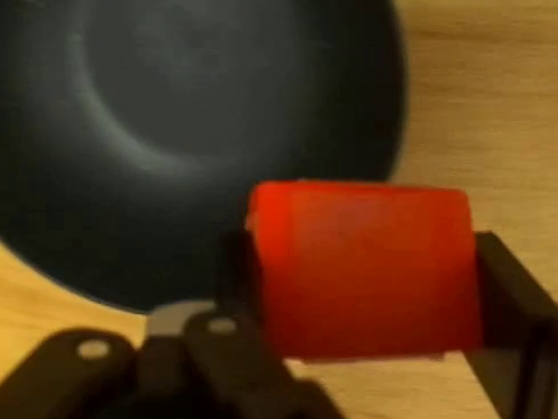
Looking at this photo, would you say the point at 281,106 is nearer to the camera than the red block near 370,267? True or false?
false
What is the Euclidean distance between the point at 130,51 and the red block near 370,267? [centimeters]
21
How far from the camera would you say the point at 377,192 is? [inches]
6
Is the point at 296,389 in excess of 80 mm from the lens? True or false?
true
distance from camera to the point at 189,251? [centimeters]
33
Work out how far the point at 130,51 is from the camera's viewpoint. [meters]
0.34
